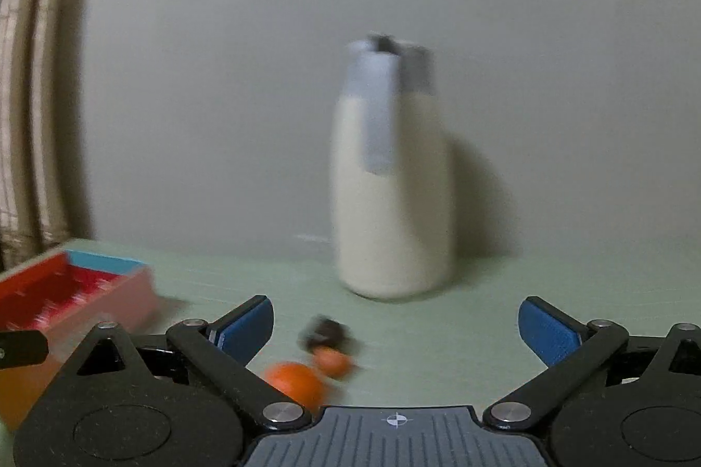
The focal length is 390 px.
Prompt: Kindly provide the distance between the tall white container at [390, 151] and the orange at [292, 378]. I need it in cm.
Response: About 18.9 cm.

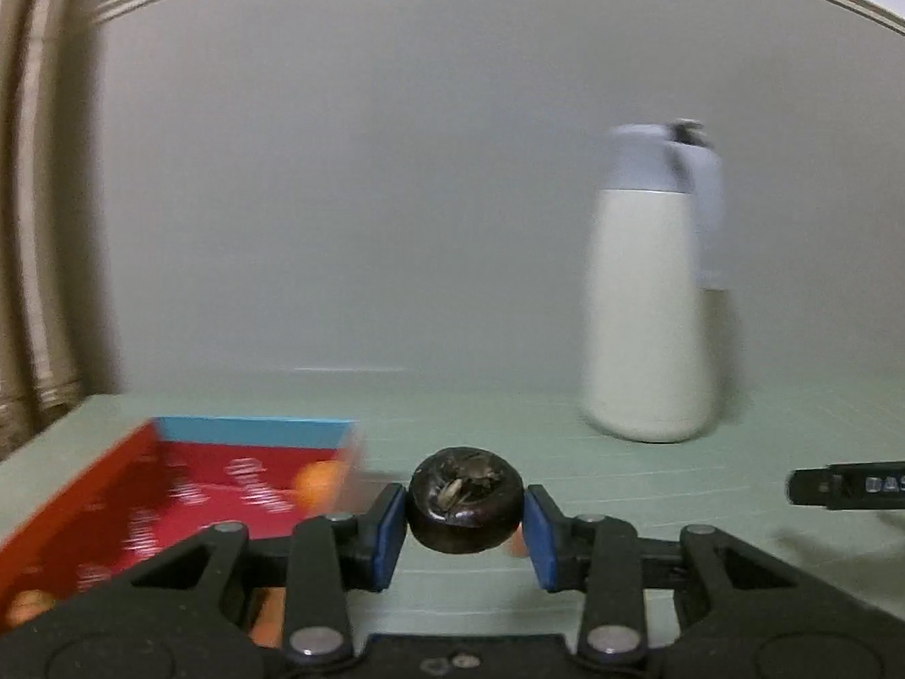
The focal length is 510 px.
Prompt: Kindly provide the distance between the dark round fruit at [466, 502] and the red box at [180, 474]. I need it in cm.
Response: About 30.1 cm.

